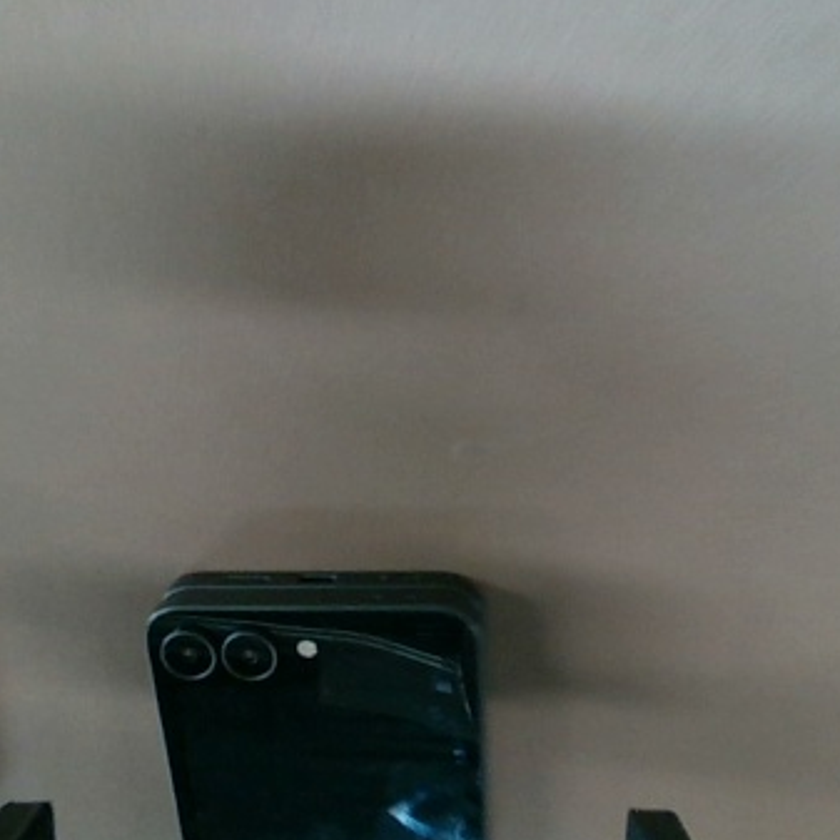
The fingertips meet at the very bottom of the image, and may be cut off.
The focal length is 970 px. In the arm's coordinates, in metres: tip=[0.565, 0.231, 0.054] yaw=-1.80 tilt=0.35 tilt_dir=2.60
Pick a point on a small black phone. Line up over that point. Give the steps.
Small black phone: pixel (322, 709)
Where the gripper would land: (376, 676)
Gap right in the image ≈ -0.012 m
Gap up in the image ≈ -0.009 m
Image right, in the arm's axes = (cos(yaw), sin(yaw)) = (cos(-1.80), sin(-1.80)) = (-0.227, -0.974)
Image up, in the arm's axes = (-sin(yaw), cos(yaw)) = (0.974, -0.227)
Move = gap right · image right + gap up · image up = -0.012 · (-0.227, -0.974) + (-0.009) · (0.974, -0.227) = (-0.006, 0.014) m
New position = tip + move = (0.565, 0.231) + (-0.006, 0.014) = (0.559, 0.245) m
Distance to move = √((-0.006)² + 0.014²) = 0.015 m
Lined up before the move (within 0.02 m)? 0.015 < 0.02, so yes
